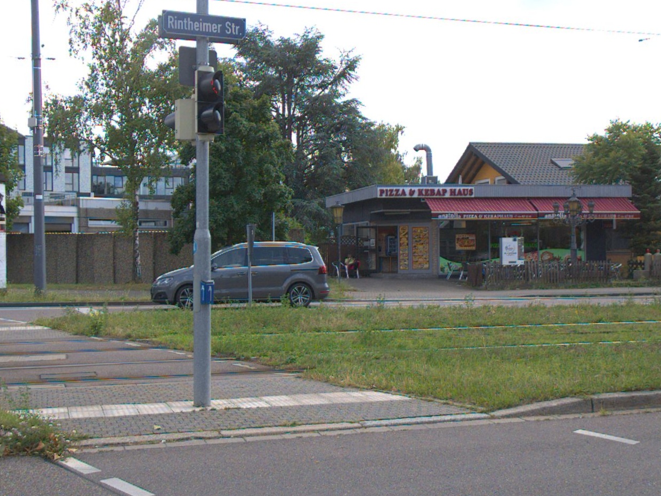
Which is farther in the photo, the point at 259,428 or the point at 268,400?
the point at 268,400

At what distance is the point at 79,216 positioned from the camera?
60.4 metres

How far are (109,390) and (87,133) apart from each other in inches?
1104

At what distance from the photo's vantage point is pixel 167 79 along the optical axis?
125 ft

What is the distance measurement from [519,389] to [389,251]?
32758 mm

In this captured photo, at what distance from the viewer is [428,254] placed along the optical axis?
39113mm

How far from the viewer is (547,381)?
8.65 metres

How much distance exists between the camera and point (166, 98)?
3535cm

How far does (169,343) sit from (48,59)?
1525cm

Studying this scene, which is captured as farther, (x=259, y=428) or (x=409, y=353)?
(x=409, y=353)

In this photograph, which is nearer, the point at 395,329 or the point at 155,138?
the point at 395,329

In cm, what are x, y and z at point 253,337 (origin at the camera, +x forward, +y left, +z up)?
(1300, 116, -129)

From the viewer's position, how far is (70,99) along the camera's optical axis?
34149 millimetres

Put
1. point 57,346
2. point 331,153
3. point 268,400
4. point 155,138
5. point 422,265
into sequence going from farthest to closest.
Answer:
point 331,153 → point 422,265 → point 155,138 → point 57,346 → point 268,400

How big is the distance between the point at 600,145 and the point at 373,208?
1134cm

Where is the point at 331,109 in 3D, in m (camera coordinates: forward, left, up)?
(62.50, -0.03, 9.56)

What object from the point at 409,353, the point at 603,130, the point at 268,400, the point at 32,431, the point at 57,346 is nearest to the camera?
the point at 32,431

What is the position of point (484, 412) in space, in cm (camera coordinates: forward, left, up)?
(764, -136, -138)

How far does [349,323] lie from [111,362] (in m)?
5.92

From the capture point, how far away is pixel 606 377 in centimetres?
903

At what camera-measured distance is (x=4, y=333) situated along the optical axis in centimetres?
1539

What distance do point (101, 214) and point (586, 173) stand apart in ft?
114

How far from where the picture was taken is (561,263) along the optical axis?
113 feet
